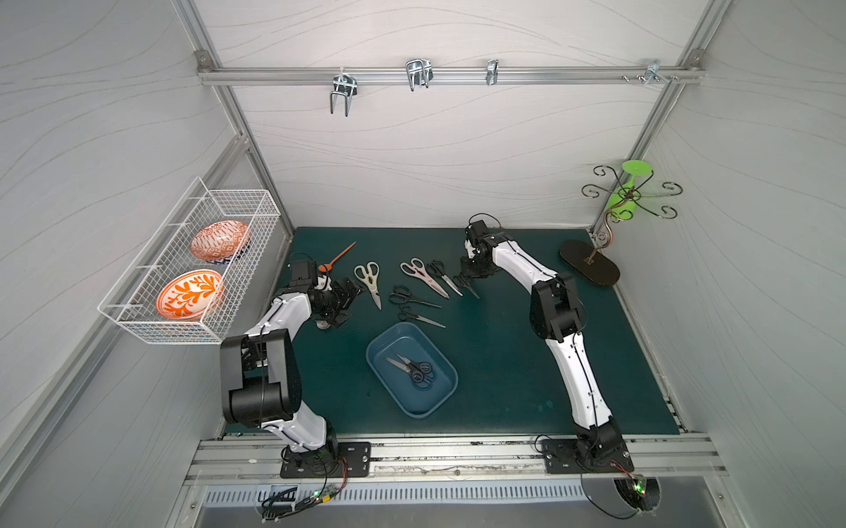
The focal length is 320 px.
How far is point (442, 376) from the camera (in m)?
0.88
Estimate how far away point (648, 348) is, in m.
0.99
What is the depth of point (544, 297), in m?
0.65
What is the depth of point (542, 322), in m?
0.67
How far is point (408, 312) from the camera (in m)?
1.01
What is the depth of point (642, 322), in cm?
103.0
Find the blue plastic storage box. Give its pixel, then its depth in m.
(406, 339), 0.942 m
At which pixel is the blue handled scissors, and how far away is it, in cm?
(428, 381), 86.1 cm
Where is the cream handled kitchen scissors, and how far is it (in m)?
(369, 273), 1.094 m
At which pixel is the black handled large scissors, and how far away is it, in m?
(416, 370), 0.873 m
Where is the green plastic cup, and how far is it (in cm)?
(622, 203), 89.8 cm
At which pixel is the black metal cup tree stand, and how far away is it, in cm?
(580, 256), 112.5 cm
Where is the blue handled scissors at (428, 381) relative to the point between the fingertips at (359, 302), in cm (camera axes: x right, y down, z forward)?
19.7, 20.2, -6.7
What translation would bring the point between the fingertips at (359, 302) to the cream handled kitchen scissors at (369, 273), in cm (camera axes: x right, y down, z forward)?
-0.4, -7.5, 16.5
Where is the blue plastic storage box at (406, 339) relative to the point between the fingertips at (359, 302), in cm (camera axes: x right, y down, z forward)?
13.2, 11.1, 1.4
